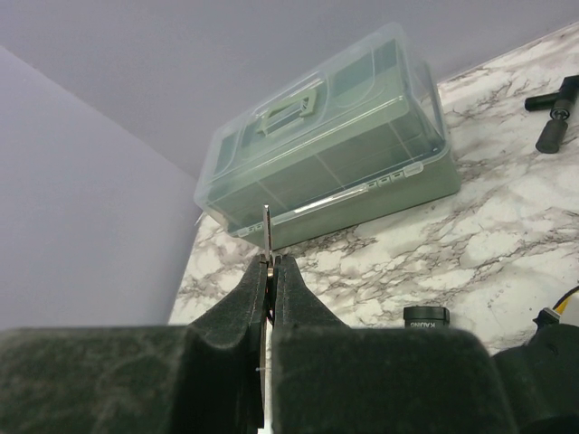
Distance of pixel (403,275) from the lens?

Somewhere near 21.2 in.

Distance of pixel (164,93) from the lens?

Somewhere near 33.0 in.

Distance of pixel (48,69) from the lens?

Somewhere near 32.4 in.

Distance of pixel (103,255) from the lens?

Somewhere near 32.9 in.

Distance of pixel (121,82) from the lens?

Somewhere near 32.6 in.

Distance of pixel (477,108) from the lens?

Somewhere near 24.0 in.

